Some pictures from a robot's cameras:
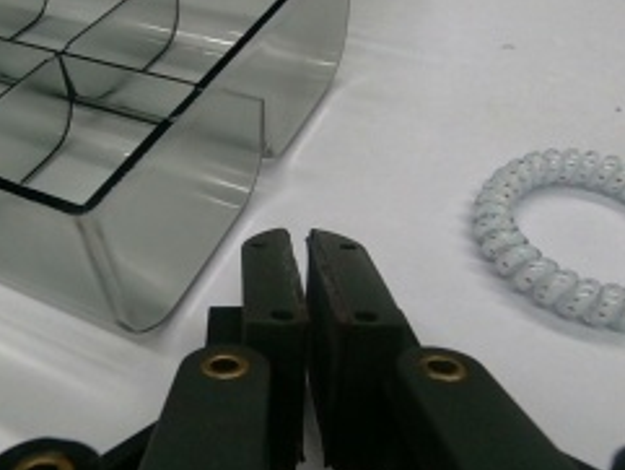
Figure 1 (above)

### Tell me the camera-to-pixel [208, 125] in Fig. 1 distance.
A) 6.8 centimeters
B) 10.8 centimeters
B

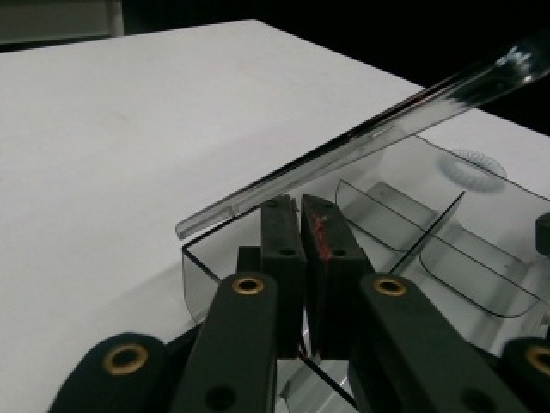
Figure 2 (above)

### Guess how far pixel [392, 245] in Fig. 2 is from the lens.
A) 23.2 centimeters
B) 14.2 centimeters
A

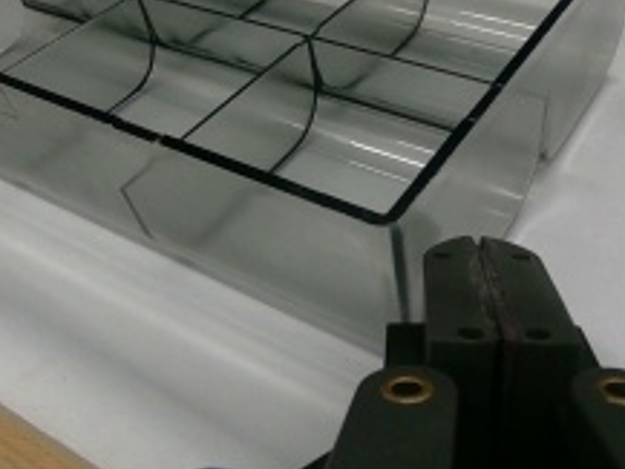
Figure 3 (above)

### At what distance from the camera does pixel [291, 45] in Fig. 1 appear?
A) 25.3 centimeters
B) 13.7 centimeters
B

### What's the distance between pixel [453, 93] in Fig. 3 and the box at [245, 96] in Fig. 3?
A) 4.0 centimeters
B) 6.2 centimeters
B

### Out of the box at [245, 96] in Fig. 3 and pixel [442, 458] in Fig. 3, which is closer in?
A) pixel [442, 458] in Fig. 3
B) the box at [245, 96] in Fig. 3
A

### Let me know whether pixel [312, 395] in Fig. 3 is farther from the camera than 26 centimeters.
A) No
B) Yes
A

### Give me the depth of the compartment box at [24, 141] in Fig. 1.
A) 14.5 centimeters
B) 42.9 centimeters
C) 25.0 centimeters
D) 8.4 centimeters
A

